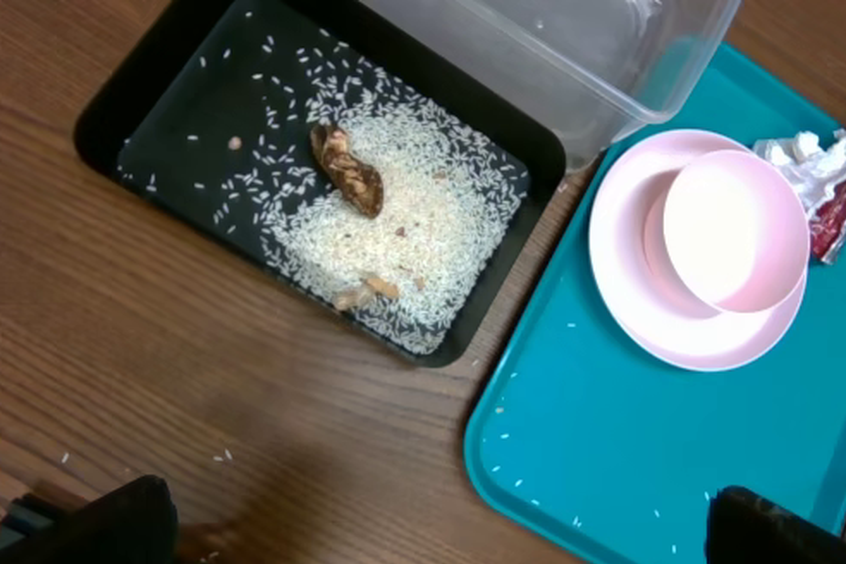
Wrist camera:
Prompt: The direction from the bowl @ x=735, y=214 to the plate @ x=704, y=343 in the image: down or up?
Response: down

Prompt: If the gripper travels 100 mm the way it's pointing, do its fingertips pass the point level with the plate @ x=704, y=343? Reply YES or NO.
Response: NO

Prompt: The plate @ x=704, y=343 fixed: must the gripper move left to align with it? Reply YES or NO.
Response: NO

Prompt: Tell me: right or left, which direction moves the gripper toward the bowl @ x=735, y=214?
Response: right

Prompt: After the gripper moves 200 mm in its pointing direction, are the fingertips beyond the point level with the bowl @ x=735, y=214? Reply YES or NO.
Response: NO

